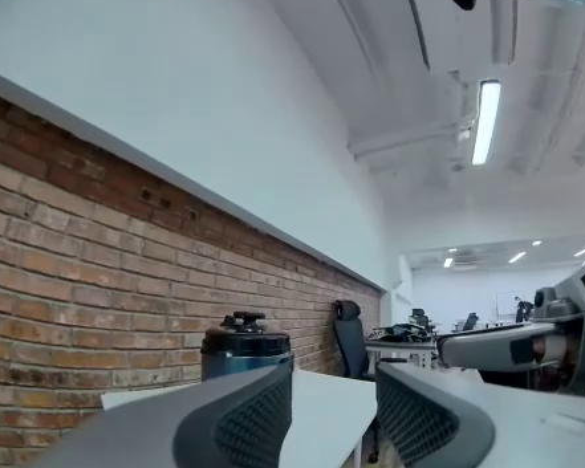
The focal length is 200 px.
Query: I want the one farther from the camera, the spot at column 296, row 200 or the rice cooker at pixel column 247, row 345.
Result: the spot at column 296, row 200
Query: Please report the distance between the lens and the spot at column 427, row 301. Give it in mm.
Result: 4501 mm
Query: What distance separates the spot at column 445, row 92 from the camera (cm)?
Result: 151.9 cm
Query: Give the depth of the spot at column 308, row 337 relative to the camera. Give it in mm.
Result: 1216 mm
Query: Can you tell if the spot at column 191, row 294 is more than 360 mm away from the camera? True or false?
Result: true
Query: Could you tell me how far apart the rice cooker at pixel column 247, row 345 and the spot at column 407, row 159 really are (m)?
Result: 3.005 m
